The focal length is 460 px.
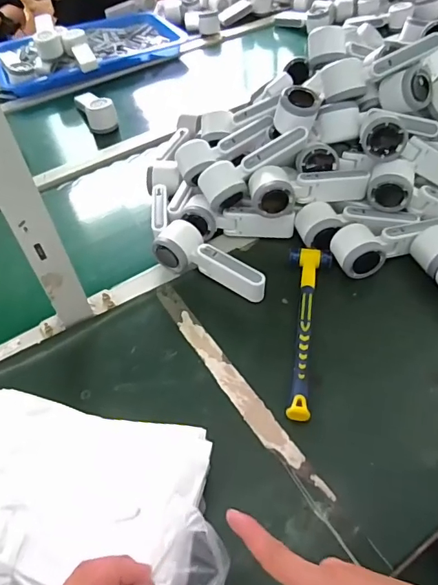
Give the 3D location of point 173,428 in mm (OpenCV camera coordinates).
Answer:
(-46, 136, 470)

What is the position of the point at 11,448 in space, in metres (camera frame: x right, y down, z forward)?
(-0.192, 0.143, 0.430)

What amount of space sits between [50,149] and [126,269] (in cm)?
62.7

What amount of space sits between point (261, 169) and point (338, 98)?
0.16 meters

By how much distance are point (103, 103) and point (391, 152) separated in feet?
1.93

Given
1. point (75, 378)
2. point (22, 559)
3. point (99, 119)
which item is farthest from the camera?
point (99, 119)

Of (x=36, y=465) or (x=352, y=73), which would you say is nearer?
(x=36, y=465)

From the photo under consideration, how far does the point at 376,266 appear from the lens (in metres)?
0.61

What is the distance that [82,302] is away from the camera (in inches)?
22.61

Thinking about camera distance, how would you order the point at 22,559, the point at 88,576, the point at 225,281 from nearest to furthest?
1. the point at 88,576
2. the point at 22,559
3. the point at 225,281

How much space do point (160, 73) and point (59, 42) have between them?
25.9cm

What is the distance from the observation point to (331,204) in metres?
0.65

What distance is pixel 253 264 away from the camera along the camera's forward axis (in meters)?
0.64

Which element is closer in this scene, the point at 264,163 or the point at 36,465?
the point at 36,465

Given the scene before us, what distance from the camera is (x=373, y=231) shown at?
2.080ft

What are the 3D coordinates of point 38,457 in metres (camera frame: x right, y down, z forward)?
(-0.166, 0.151, 0.428)

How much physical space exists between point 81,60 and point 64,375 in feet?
2.60

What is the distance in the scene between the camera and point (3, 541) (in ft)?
1.28

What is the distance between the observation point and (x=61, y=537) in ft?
1.28

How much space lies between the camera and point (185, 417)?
0.51m

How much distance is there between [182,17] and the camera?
1.25m

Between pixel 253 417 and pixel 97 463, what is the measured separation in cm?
17.0

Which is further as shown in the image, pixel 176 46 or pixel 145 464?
pixel 176 46
